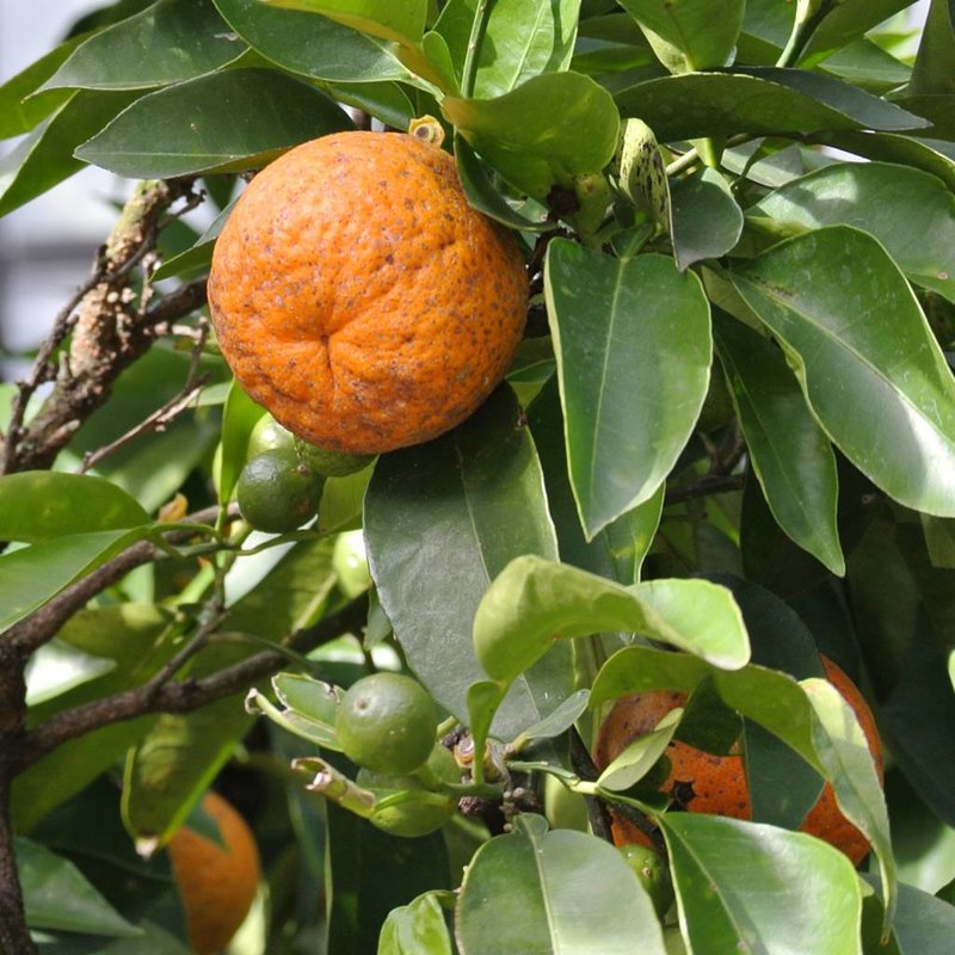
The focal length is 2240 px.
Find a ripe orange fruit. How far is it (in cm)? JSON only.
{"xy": [367, 294], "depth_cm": 49.6}
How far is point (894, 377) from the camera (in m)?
0.500
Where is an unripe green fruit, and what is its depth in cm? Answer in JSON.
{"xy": [387, 724], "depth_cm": 46.8}
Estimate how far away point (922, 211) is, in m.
0.529
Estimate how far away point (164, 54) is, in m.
0.592
